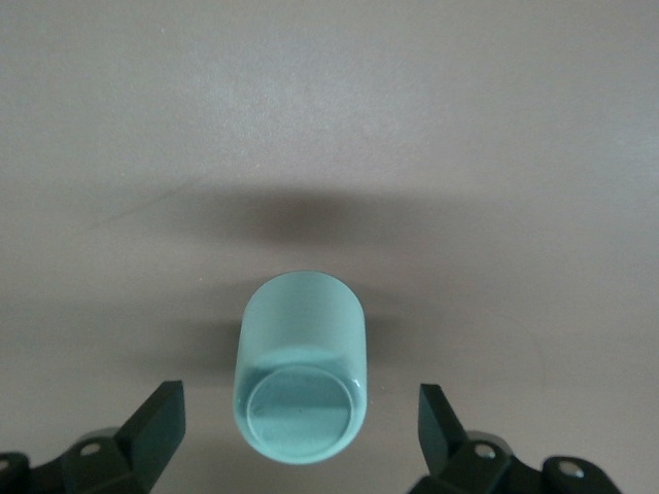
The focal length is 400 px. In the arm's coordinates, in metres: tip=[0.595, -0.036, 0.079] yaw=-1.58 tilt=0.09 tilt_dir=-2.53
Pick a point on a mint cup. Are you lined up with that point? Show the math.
Mint cup: at (301, 382)
Going straight down, the gripper lands at: (305, 393)
Error right in the picture ≈ -0.002 m
Error up in the picture ≈ 0.008 m
Picture right, in the arm's axes = (cos(yaw), sin(yaw)) = (cos(-1.58), sin(-1.58)) = (-0.009, -1.000)
Picture up, in the arm's axes = (-sin(yaw), cos(yaw)) = (1.000, -0.009)
Move = error right * picture right + error up * picture up = -0.002 * (-0.009, -1.000) + 0.008 * (1.000, -0.009) = (0.008, 0.002) m
Target = tip + move = (0.595, -0.036) + (0.008, 0.002) = (0.603, -0.034) m
Distance to move = sqrt(0.008^2 + 0.002^2) = 0.008 m
Lined up (within 0.02 m)? 0.008 < 0.02, so yes
